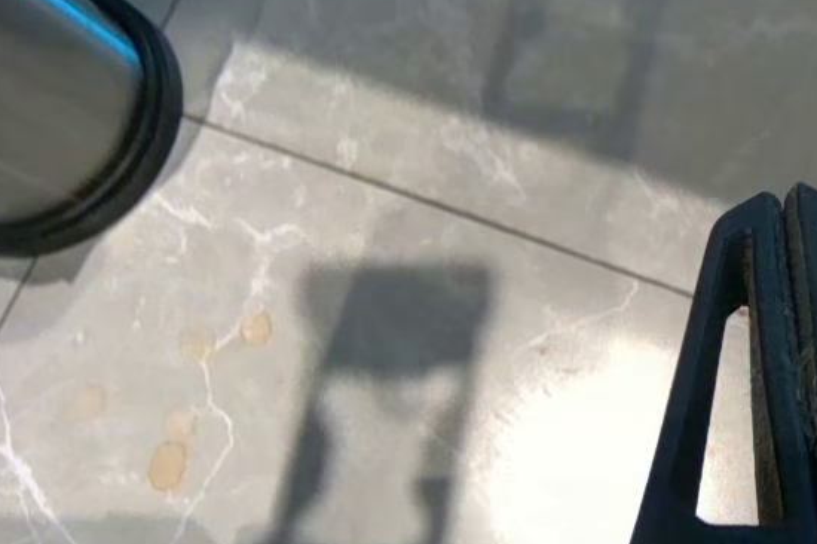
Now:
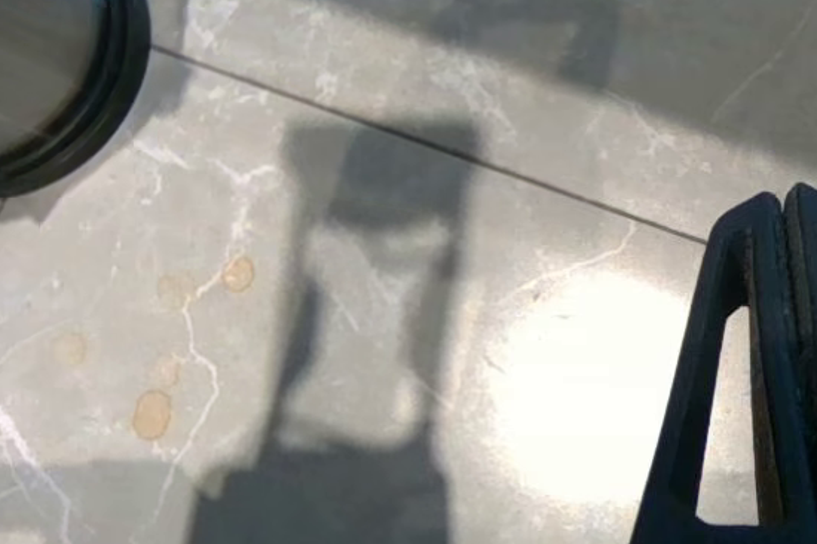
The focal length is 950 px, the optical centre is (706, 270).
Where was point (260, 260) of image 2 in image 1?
[278, 316]
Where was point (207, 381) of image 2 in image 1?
[222, 432]
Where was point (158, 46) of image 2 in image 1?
[189, 115]
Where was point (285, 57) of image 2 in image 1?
[309, 124]
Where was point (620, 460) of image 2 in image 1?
[622, 510]
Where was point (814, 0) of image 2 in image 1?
[808, 73]
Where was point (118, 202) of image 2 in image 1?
[144, 261]
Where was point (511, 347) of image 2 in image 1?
[518, 400]
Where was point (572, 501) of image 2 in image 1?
out of view
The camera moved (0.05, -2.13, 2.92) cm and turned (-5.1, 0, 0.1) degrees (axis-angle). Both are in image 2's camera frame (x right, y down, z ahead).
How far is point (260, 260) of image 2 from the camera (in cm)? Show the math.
Same point in image 1: (278, 316)
Lens distortion: small
With the camera's turn undone = (278, 316) rotated by (5.1, 0, -0.1) degrees = (278, 232)
Shift in y = 232 − 260 = -28 px
Pixels from centre = 232 − 270 = -38 px
Depth = (focal length × move down − pixels from centre × move ahead) / shift = (950 × (-2.13) − (-38) × 2.92) / (-28) = (-2023.5 − (-110.96)) / (-28) = -1912.54 / (-28) = 68.3 cm
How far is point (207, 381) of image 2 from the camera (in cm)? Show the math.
Same point in image 1: (222, 432)
Lens distortion: small
With the camera's turn undone = (222, 432) rotated by (5.1, 0, -0.1) degrees = (228, 347)
Shift in y = 347 − 381 = -34 px
Pixels from centre = 347 − 270 = 77 px
Depth = (focal length × move down − pixels from centre × move ahead) / shift = (950 × (-2.13) − 77 × 2.92) / (-34) = (-2023.5 − 224.84) / (-34) = -2248.34 / (-34) = 66.1 cm
